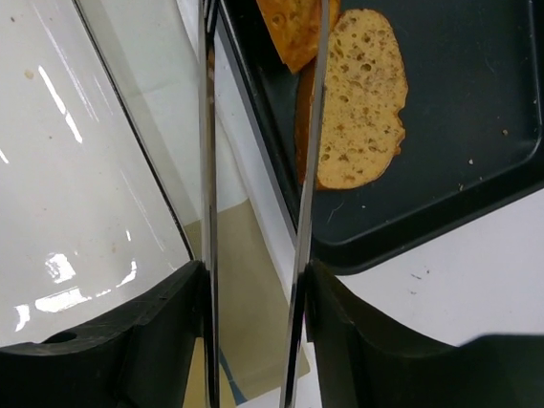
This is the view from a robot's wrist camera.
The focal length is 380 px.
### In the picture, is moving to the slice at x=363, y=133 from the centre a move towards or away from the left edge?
away from

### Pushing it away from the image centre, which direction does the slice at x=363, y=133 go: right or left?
right

